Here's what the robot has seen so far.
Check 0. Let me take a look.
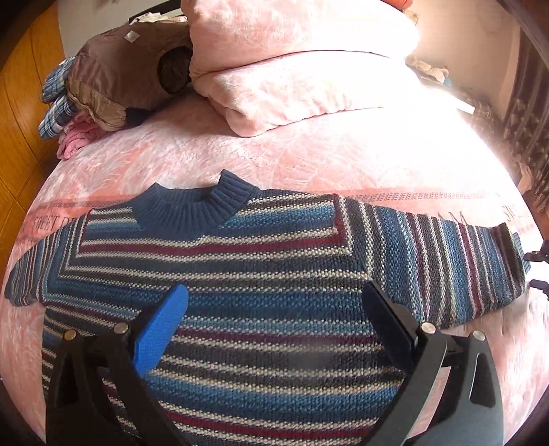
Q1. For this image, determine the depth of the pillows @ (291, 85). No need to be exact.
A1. 13 inches

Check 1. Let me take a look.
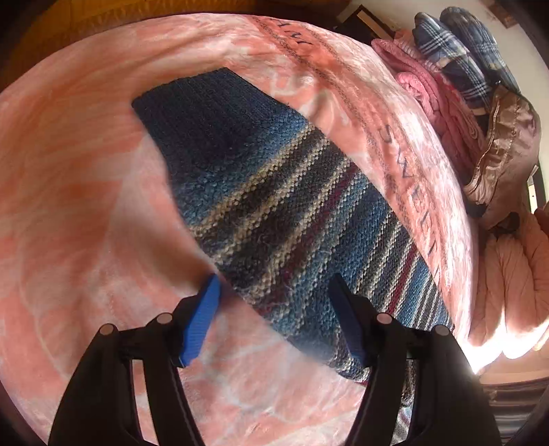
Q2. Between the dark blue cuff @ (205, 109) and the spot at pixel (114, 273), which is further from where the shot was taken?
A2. the dark blue cuff @ (205, 109)

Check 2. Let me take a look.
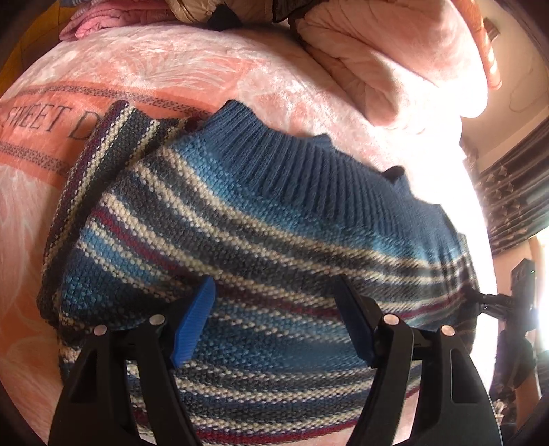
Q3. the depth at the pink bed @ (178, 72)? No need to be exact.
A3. 8 inches

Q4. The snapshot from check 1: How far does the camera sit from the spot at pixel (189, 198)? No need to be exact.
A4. 5 inches

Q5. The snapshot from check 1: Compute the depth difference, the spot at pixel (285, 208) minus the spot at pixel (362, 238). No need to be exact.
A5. -1 inch

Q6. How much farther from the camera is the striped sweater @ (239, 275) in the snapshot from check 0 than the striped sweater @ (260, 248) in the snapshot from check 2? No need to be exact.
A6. 3 inches

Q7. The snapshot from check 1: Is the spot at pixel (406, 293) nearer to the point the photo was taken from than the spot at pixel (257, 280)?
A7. no

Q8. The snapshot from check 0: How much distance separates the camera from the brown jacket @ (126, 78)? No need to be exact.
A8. 15 inches

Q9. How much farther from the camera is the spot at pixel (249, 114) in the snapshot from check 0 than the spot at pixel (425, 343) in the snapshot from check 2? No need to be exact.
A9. 11 inches

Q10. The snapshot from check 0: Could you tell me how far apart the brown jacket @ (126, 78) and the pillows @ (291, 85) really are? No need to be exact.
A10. 19 inches

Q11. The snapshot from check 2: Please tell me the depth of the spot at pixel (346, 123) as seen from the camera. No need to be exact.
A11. 12 inches

